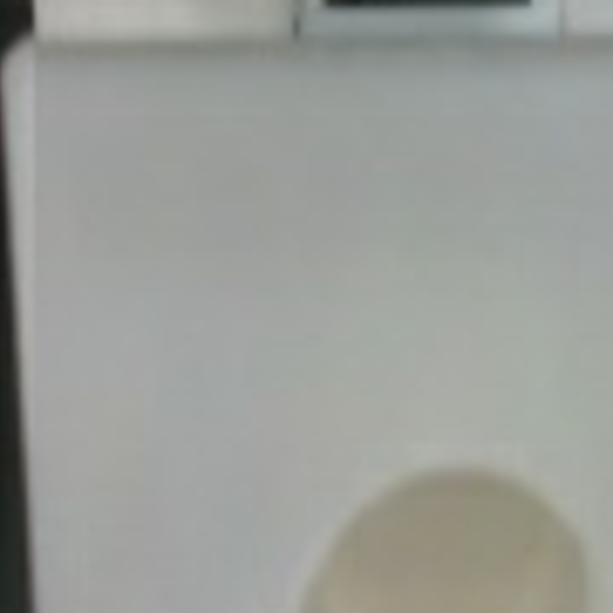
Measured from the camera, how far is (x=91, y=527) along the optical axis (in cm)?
7.2

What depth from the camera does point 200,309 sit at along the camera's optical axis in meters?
0.07

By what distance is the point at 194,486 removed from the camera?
7.1 centimetres

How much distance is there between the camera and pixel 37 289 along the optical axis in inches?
2.76

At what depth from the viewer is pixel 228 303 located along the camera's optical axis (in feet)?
0.23

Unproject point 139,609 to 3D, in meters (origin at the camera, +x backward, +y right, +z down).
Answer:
(-0.073, -0.011, 0.011)

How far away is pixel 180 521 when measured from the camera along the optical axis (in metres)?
0.07

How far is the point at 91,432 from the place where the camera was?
0.07 meters

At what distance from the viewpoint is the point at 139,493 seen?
7.2 centimetres

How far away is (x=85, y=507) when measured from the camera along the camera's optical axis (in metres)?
0.07
